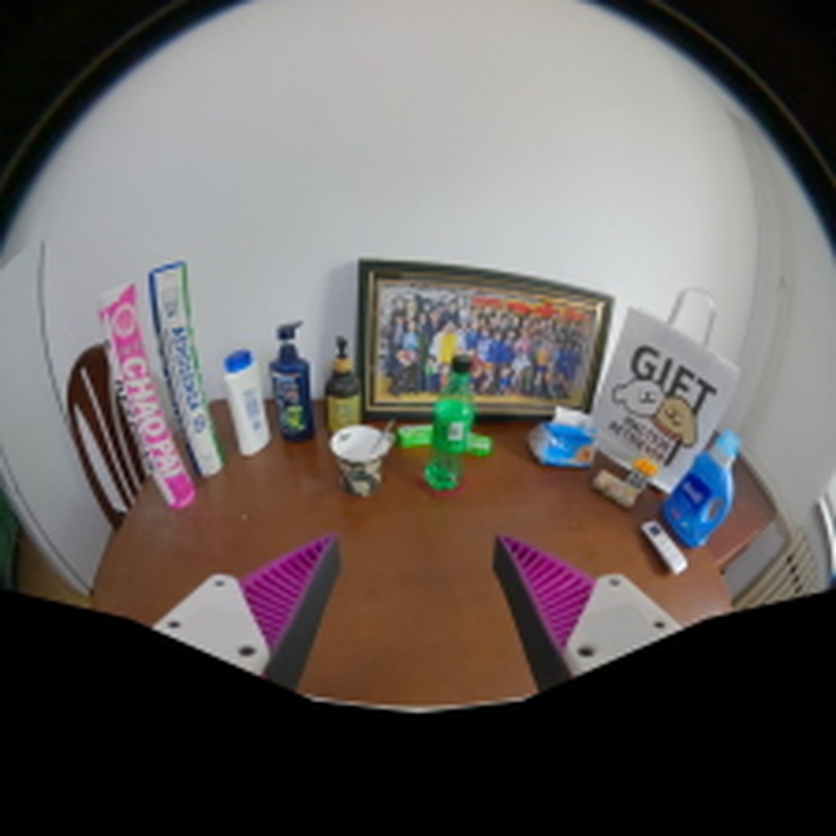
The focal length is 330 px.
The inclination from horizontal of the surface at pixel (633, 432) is 87°.
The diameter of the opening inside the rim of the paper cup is 3.3 inches.
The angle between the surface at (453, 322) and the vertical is 11°.
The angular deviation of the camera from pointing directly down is 56°.
